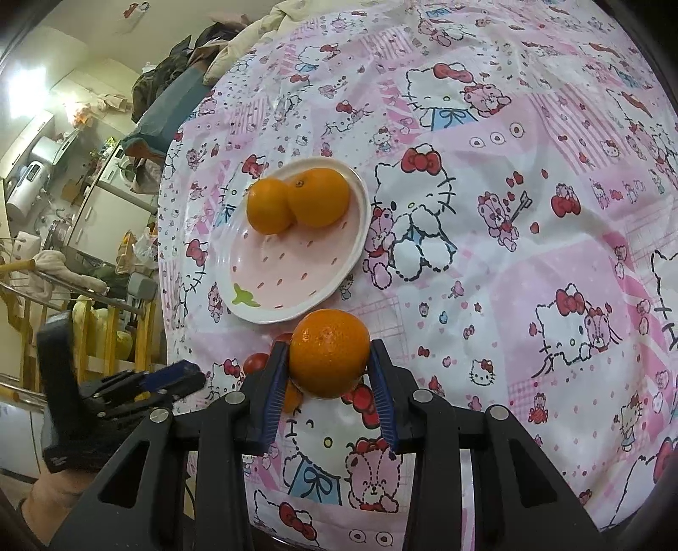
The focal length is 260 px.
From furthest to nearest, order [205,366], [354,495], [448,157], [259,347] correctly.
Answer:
[205,366], [259,347], [448,157], [354,495]

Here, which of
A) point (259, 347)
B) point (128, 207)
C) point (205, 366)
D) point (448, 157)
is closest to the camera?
point (448, 157)

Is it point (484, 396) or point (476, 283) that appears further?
point (476, 283)

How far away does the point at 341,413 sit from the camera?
0.192 m

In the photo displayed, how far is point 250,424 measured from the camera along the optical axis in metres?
0.067

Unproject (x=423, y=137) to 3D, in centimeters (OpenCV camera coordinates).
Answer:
(9.5, -14.4, 22.0)

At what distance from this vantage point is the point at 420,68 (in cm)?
24.5

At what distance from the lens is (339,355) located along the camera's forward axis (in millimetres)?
101

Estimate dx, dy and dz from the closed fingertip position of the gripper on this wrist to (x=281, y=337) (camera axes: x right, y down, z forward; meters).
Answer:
(-0.044, 0.013, 0.104)

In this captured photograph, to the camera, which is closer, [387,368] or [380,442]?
[387,368]

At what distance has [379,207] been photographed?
237 millimetres

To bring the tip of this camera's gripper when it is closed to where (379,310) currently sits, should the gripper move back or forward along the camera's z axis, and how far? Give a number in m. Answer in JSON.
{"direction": "forward", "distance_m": 0.073}

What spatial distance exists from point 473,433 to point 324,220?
0.717ft

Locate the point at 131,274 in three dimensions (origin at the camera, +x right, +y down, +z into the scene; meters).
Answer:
(-1.598, -0.068, 1.677)

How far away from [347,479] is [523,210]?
0.253m

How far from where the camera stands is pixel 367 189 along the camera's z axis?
0.229 meters

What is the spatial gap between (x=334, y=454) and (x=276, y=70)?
2.134 ft

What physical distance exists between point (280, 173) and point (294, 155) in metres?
0.041

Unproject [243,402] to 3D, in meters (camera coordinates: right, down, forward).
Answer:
(-0.027, 0.038, 0.074)

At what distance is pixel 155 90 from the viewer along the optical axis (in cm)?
57.0

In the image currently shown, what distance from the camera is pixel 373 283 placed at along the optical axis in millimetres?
209

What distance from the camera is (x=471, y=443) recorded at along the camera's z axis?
6.1cm

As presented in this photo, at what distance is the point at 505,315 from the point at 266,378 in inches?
6.09

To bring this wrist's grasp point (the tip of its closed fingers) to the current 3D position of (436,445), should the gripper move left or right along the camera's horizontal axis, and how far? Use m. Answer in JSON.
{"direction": "right", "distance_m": 0.027}

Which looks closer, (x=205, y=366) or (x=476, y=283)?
(x=476, y=283)

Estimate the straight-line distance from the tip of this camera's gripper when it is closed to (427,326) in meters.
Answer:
0.085

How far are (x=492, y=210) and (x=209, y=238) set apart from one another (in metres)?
0.359
